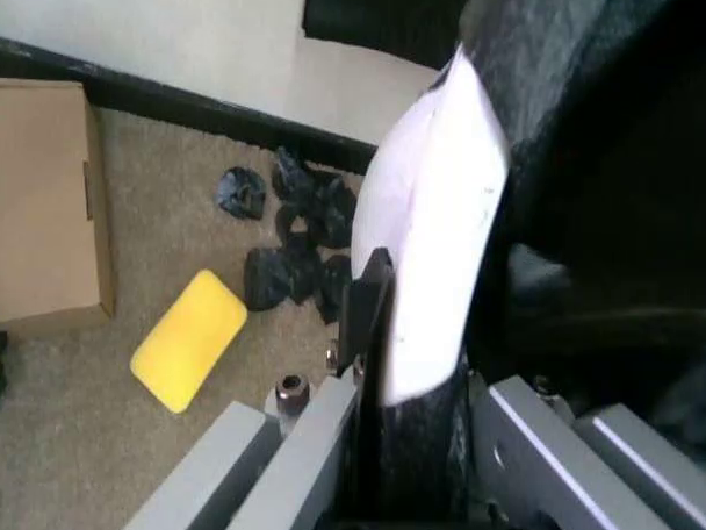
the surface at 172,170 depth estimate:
47cm
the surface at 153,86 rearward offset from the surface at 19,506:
9cm
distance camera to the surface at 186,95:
45cm
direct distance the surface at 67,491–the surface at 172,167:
28cm
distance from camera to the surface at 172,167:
47cm
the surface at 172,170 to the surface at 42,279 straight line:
17cm
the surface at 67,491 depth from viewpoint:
36cm
